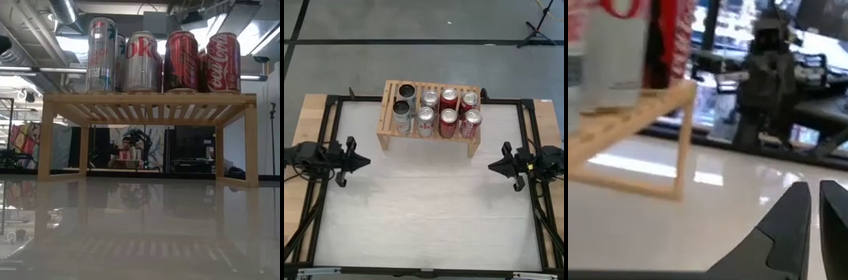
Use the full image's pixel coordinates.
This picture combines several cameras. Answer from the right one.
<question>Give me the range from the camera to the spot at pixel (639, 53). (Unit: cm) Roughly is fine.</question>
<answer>About 29 centimetres</answer>
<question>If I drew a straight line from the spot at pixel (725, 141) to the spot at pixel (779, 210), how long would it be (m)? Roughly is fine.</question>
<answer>About 0.70 metres</answer>
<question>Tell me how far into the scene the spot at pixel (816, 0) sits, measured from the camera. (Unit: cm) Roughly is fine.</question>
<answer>About 101 centimetres</answer>
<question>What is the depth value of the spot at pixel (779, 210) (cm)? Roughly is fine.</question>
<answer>About 8 centimetres</answer>
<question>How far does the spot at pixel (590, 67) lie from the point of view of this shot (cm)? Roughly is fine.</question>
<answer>About 27 centimetres</answer>
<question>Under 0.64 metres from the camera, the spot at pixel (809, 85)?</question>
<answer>No</answer>
